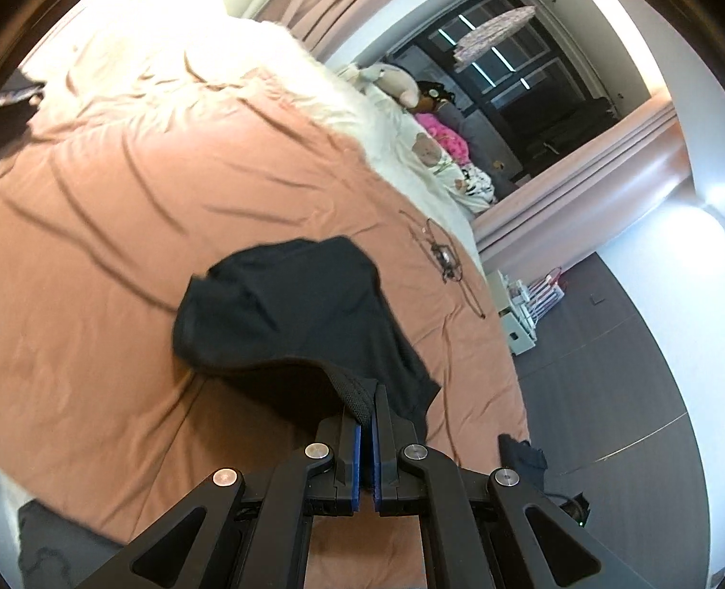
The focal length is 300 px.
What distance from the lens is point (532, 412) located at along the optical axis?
135.9cm

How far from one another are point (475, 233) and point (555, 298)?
67.7 centimetres

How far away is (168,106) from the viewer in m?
0.377

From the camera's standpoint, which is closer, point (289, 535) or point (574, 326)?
point (289, 535)

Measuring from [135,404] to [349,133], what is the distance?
0.870 m

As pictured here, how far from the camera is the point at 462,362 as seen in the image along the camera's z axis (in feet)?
2.035

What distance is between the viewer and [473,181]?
1512mm

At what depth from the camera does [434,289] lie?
68.4 centimetres

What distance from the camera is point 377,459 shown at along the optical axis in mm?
70

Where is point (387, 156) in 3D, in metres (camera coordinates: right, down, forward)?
(0.099, -0.548, 1.082)

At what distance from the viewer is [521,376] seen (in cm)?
155.3

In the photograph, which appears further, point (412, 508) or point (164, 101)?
point (164, 101)

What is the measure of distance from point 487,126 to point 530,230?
1053 millimetres

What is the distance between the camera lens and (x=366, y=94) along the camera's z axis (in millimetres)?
1252

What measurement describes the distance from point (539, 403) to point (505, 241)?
955 millimetres

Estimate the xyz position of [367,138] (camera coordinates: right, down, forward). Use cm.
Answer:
(1.7, -51.4, 87.5)

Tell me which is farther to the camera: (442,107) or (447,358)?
(442,107)
